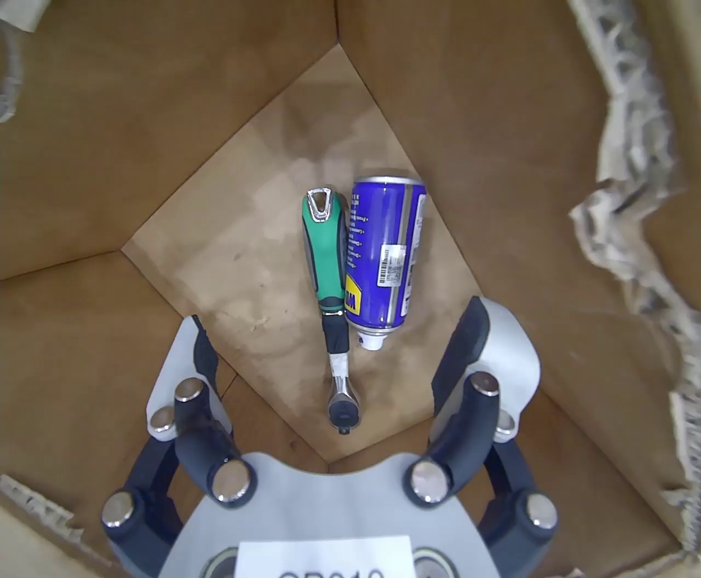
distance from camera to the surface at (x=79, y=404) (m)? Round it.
0.13 metres
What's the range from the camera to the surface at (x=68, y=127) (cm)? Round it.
10 centimetres
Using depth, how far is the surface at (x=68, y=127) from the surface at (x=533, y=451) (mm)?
313 millimetres
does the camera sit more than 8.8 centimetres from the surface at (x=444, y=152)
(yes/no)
Yes
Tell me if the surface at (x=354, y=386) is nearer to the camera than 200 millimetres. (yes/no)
No
